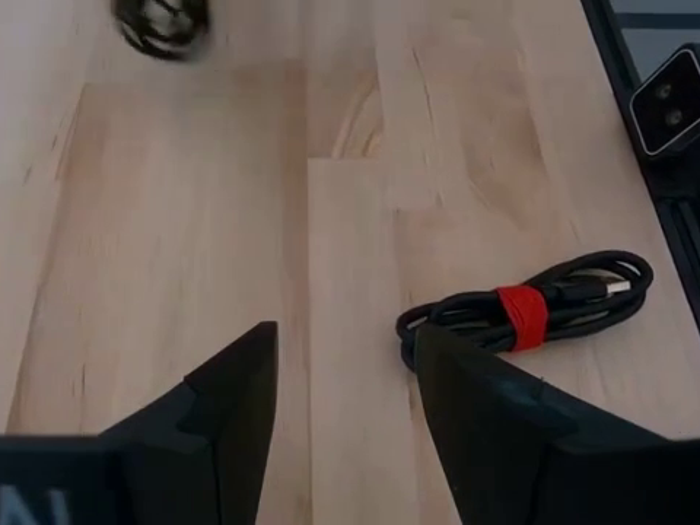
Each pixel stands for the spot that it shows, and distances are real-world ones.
point (560,382) / point (461,436) distance: 7.0 in
point (601,48) depth value: 13.2 in
depth of point (417,460): 8.5 in
nearer item, point (598,72) vs point (59,277): point (59,277)
point (314,236) to point (417,460) straight line: 4.8 in
sensor-to-point (461,436) distance: 3.3 in
line length point (601,48) to point (598,72): 0.9 in
point (314,236) depth estimate: 10.1 in
